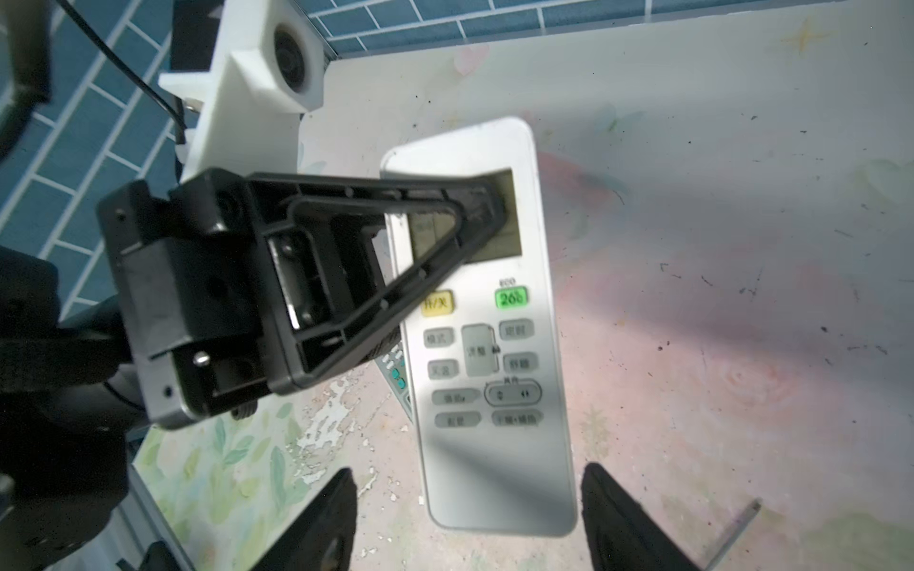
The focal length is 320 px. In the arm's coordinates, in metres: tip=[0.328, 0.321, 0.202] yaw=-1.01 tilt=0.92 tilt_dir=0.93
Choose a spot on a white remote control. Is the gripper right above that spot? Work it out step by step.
White remote control: pixel (490, 445)
Going straight down, the gripper lands at: (480, 477)
Error right in the image ~ 0.006 m
Error up in the image ~ 0.009 m
Image right, in the arm's axes = (cos(yaw), sin(yaw)) = (cos(-1.01), sin(-1.01)) = (0.532, -0.847)
Image up, in the arm's axes = (-sin(yaw), cos(yaw)) = (0.847, 0.532)
Move = error right * image right + error up * image up = 0.006 * (0.532, -0.847) + 0.009 * (0.847, 0.532) = (0.011, 0.000) m
Goal = tip + move = (0.328, 0.321) + (0.011, 0.000) = (0.339, 0.321) m
Distance to move = sqrt(0.011**2 + 0.000**2) = 0.011 m
Lined up (within 0.02 m)? 0.011 < 0.02, so yes
